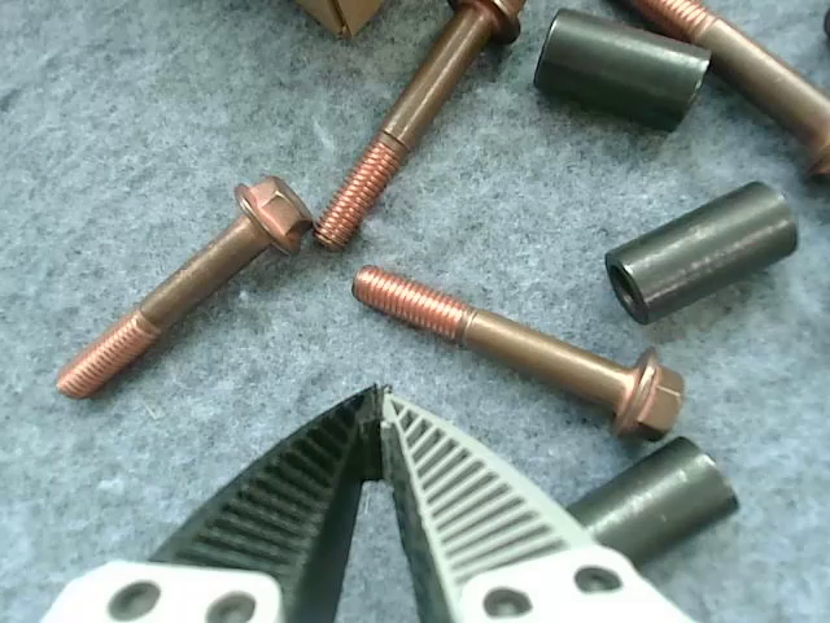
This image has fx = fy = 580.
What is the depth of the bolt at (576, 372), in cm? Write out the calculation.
Real span ≈ 6.5 cm
Opposite edges: (396, 319), (681, 404)
Span in pixels = √((681 − 396)² + (404 − 319)²) = 297 px
Distance = focal length × real span / span in pixels = 580 × 6.5 / 297 = 12.7 cm
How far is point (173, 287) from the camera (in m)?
0.14
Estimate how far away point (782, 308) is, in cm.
13.1
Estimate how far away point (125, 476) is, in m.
0.15
